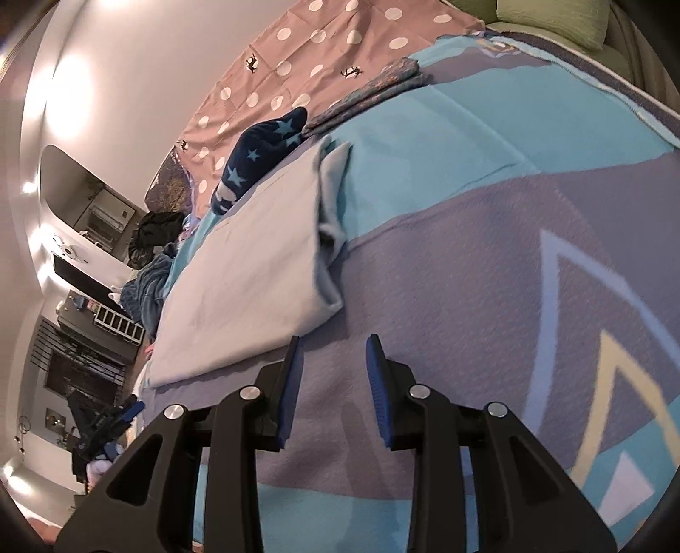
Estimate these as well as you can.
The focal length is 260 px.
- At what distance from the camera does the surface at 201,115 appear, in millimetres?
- 1042 mm
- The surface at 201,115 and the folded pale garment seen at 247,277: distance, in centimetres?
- 129.8 cm
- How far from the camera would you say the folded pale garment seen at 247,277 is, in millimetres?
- 258 mm
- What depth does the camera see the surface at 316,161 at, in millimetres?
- 292 mm
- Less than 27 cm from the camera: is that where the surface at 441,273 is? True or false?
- true
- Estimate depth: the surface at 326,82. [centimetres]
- 71.3 cm
